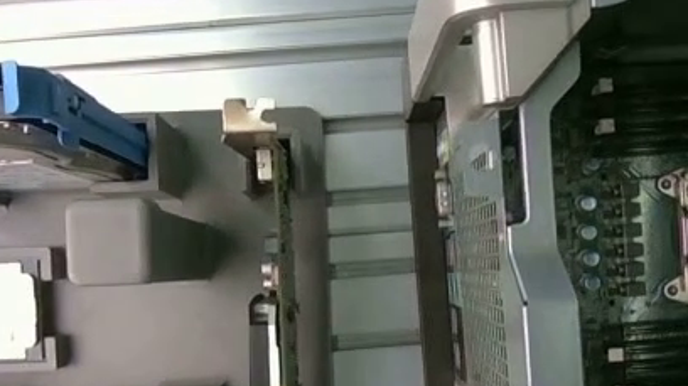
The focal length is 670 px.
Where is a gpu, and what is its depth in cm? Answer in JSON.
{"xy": [272, 373], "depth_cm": 28.7}
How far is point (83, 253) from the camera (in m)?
0.220
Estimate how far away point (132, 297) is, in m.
0.361
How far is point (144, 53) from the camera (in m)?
0.364
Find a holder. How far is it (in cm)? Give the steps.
Location: (115, 246)
Opposite edges: (140, 197), (143, 284)
Apparent span = √((143 − 140)² + (284 − 197)²) = 87 px
Real span ≈ 2.9 cm
Distance = focal length × real span / apparent span = 670 × 2.9 / 87 = 22.3 cm
